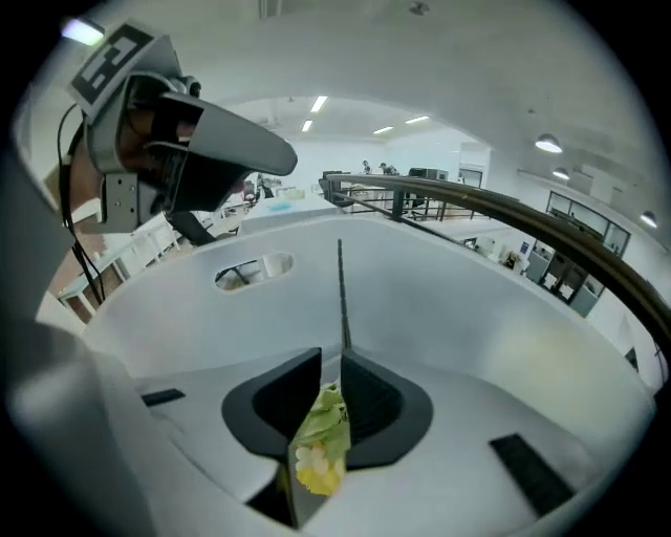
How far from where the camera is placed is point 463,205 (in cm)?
47.4

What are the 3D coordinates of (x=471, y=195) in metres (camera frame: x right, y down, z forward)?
(0.483, -0.255, 0.430)

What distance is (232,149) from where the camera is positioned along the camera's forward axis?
0.251 feet

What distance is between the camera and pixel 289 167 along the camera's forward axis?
0.364ft

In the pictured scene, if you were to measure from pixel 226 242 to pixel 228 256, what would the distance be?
0.042 feet

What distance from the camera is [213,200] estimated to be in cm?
12.2

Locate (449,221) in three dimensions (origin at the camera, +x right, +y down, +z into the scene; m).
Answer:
(2.605, -1.044, 3.082)

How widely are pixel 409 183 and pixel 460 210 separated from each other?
410.2 cm

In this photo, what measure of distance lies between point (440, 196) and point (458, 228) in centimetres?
335.2

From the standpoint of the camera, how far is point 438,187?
1.823 ft

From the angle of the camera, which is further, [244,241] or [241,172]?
[244,241]

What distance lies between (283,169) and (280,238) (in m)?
0.064

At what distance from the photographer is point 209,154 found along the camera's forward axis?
2.91 inches

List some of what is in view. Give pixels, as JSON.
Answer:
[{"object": "flowers", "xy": [322, 439]}, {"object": "basket", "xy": [451, 294]}]

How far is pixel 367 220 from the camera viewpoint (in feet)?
0.529

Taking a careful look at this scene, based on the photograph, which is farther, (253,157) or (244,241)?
(244,241)

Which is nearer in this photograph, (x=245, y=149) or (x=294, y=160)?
(x=245, y=149)

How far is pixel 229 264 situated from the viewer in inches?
5.21
